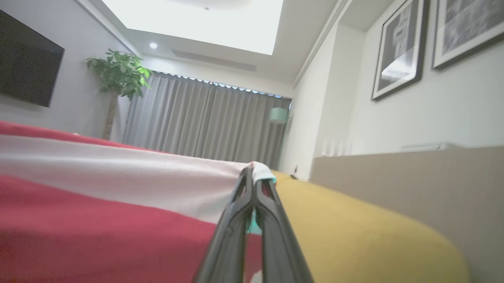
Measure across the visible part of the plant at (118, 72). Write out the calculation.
Physical span: about 57.6 cm
Edge pixels: (113, 90), (124, 52)
Span in the image = sqrt((124 - 113)^2 + (90 - 52)^2) = 40 px
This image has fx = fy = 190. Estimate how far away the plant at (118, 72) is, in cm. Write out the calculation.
Depth = focal length * physical span / span in the image = 190 * 57.6 / 40 = 273.6 cm
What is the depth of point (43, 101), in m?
2.01
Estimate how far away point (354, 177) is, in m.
1.01
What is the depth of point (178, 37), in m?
2.89
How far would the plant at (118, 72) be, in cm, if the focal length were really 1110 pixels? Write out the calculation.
Depth = focal length * physical span / span in the image = 1110 * 57.6 / 40 = 1598.4 cm
